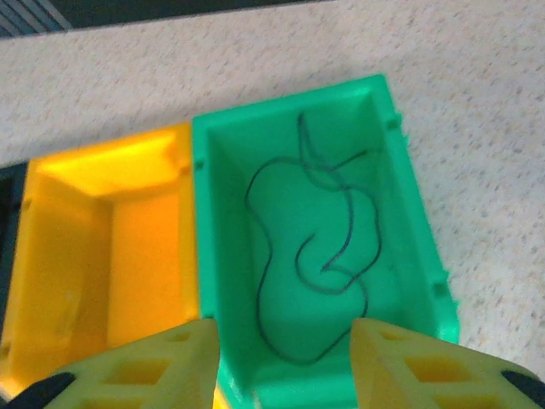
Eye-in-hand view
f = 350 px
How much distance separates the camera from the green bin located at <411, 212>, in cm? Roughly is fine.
17

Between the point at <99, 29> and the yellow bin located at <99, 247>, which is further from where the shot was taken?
point at <99, 29>

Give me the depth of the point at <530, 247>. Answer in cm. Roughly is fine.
22

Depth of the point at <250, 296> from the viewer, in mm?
237

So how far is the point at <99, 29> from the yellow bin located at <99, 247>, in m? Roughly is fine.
0.26

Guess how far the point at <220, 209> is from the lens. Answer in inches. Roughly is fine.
8

